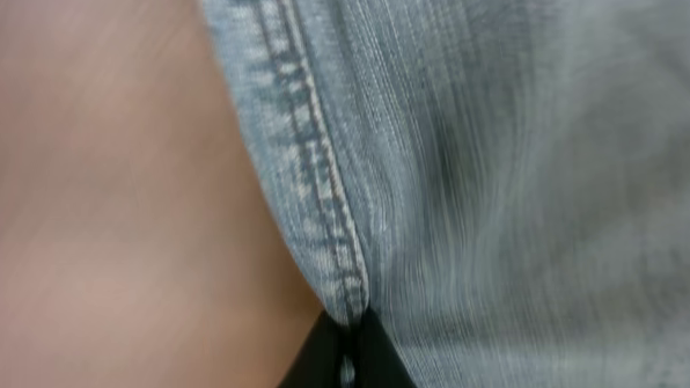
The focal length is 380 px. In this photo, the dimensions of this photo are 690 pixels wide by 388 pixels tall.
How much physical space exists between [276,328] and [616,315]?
94mm

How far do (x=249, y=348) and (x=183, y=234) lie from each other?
3.6cm

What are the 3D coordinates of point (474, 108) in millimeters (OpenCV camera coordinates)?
(30, -20, 86)

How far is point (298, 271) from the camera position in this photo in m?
0.093

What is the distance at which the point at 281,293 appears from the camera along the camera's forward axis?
9.5cm

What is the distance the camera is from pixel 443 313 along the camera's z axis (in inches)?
3.89

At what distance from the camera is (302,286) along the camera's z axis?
0.094m

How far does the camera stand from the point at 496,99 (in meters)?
0.086

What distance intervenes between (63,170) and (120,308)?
3.6 centimetres

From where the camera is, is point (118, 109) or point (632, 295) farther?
point (632, 295)

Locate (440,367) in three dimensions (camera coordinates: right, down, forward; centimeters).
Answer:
(2.7, 4.9, 10.5)

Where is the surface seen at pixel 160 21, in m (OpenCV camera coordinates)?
(-0.037, -0.034, 0.075)

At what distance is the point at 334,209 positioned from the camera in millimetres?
88

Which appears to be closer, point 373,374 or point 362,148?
point 373,374

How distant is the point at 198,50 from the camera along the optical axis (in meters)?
0.077

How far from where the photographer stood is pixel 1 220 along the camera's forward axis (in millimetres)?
87

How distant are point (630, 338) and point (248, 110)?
12.1cm

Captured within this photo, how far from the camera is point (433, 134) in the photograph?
3.41 inches

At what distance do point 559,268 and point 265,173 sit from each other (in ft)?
0.259
